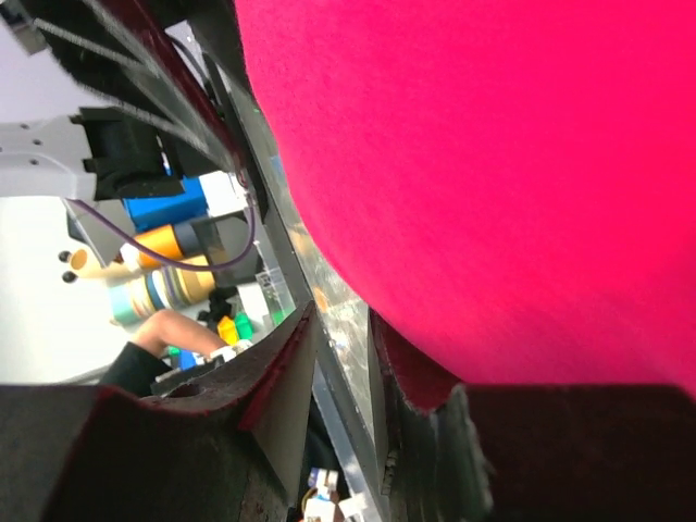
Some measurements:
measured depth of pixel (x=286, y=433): 3.8 in
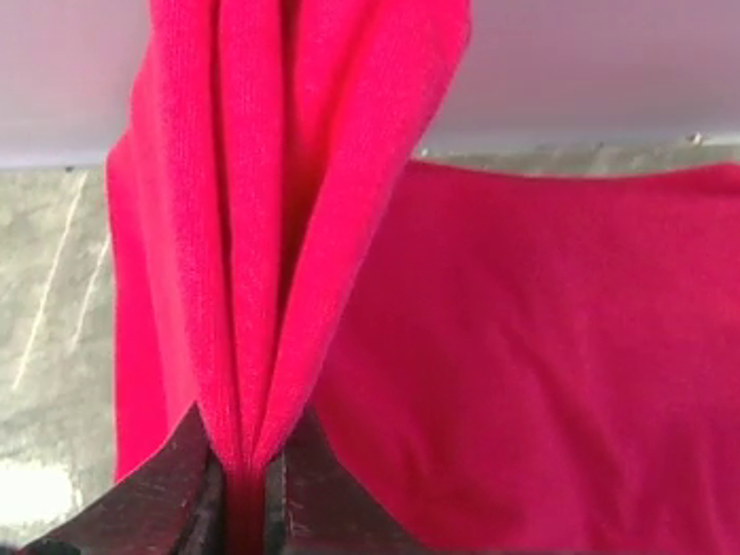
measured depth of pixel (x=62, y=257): 12.8 in
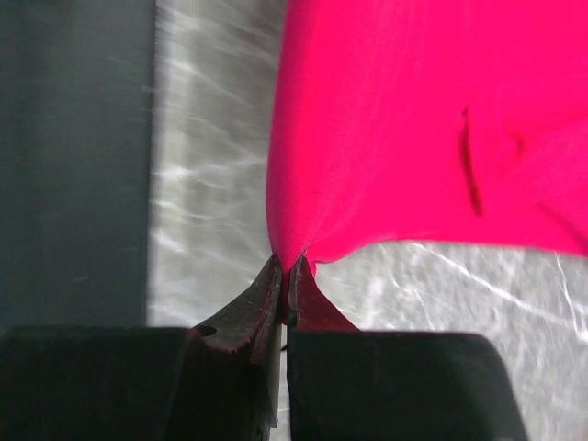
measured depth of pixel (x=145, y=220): 9.5 in
